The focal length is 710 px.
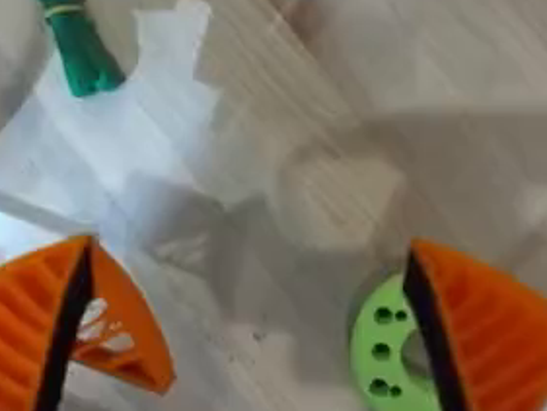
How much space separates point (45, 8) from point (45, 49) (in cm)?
2.7

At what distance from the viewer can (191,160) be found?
1.300 ft

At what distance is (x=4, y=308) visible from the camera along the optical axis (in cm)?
14.6

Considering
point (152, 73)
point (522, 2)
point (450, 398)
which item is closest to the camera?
point (450, 398)

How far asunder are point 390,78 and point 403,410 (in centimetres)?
17.2

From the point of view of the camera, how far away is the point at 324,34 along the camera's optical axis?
379 millimetres

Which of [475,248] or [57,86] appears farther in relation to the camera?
[57,86]

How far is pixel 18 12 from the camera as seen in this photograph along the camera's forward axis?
1.327 feet

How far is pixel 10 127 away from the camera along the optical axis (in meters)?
0.412

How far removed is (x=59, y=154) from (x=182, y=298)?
11.0 centimetres

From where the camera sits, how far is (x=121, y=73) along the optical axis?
0.397 meters

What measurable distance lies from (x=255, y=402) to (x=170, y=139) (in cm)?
15.7

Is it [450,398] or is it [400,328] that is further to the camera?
[400,328]

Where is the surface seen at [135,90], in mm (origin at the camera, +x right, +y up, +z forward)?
(-78, 65, 398)

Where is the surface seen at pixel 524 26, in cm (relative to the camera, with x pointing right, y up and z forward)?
(12.4, 8.9, 36.3)

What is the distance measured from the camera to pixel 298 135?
0.386 meters

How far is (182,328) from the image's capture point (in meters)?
0.406

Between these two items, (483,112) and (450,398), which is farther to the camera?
(483,112)

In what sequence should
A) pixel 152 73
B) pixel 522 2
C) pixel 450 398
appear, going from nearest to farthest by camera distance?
pixel 450 398 < pixel 522 2 < pixel 152 73

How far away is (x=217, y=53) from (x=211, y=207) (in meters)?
0.084

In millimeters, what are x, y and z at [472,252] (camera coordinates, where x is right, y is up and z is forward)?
(103, -24, 377)

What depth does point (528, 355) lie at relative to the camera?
0.133 m

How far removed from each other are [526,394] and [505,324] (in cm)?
2.0
